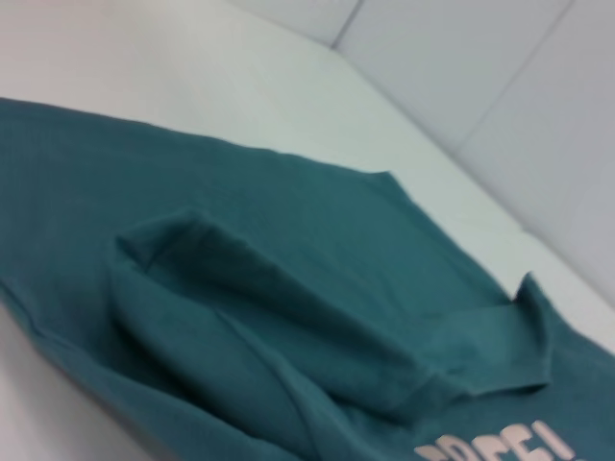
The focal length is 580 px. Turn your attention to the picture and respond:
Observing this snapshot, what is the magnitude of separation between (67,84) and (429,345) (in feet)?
1.159

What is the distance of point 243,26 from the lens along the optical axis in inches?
38.63

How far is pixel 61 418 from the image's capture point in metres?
0.248

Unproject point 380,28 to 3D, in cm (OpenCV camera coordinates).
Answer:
(15.9, -41.5, 118.4)

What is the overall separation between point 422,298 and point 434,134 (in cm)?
63.6

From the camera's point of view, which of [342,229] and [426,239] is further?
[426,239]

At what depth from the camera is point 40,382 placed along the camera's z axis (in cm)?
25.6

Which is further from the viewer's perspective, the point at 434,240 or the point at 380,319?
the point at 434,240

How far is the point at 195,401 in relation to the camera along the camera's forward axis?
0.291 meters

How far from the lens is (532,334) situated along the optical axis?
1.805 feet

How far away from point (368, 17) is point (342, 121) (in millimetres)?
458

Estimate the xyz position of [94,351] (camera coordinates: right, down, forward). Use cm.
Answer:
(-9.8, 5.6, 28.0)

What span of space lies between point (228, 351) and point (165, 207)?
0.141 metres

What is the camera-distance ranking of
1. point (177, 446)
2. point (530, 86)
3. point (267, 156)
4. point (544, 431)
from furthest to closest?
point (530, 86) → point (267, 156) → point (544, 431) → point (177, 446)

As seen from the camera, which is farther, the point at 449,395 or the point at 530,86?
the point at 530,86

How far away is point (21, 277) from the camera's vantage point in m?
0.290

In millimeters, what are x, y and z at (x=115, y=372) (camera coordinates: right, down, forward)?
(-88, 65, 279)

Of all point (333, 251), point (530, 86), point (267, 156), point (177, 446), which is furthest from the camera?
point (530, 86)

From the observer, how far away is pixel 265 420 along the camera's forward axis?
28.9cm

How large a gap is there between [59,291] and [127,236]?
6.3 centimetres

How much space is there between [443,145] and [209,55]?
1.637 feet

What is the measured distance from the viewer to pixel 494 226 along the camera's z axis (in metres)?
0.851

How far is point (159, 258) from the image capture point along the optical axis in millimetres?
356
